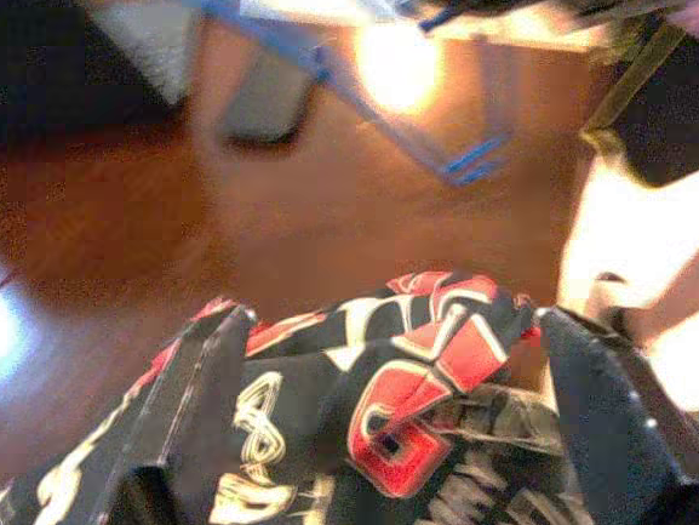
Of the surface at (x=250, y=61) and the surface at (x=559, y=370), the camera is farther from the surface at (x=250, y=61).
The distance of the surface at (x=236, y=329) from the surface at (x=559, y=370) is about 2.6 in.
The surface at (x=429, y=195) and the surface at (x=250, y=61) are 9.1 in apart.
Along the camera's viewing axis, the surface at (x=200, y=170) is 16.1 in out.
